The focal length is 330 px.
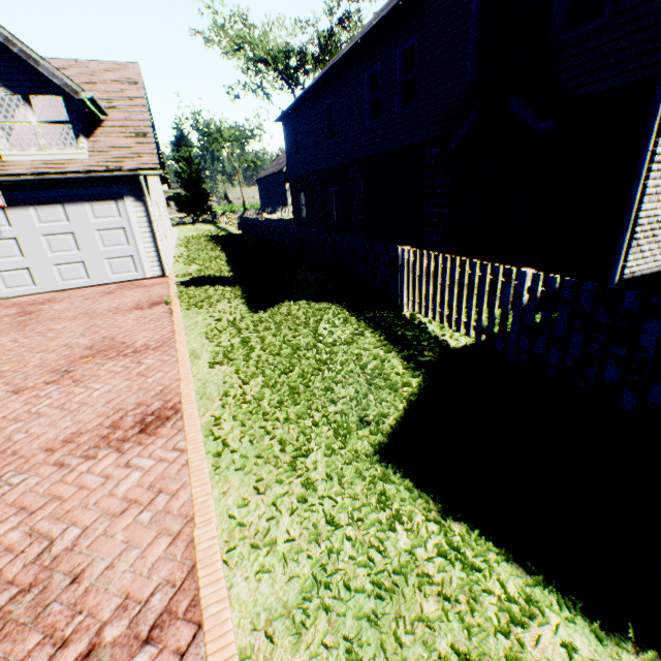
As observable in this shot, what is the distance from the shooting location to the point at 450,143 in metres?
7.83

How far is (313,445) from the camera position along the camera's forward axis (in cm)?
388

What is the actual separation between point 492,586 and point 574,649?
1.76 ft

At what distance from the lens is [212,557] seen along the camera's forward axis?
2.69 metres

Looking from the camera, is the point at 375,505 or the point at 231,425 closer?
the point at 375,505

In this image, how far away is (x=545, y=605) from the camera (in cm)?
241

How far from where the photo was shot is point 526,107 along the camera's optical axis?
6.04 meters

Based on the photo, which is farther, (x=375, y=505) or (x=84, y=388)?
(x=84, y=388)

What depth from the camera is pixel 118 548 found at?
9.36ft

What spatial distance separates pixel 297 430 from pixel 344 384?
1.06m

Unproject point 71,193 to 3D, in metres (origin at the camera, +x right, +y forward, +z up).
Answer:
(-8.06, 10.30, 4.26)

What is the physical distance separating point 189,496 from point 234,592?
104 centimetres

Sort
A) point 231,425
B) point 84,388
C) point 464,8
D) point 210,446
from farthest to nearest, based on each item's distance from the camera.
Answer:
point 464,8, point 84,388, point 231,425, point 210,446

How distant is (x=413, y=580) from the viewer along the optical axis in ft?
8.54

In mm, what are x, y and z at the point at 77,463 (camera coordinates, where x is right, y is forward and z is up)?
(-2862, 3746, -1504)

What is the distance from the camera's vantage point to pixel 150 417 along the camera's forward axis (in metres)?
4.42

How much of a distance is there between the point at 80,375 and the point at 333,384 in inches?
170

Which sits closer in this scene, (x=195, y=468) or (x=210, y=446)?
(x=195, y=468)

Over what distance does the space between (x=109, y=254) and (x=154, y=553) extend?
37.0 feet

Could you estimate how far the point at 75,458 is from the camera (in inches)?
150

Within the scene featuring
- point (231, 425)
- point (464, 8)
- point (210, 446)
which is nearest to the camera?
point (210, 446)

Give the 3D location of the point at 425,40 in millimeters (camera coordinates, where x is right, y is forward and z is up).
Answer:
(2520, 8812, 7725)

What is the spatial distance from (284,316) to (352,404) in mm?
3276
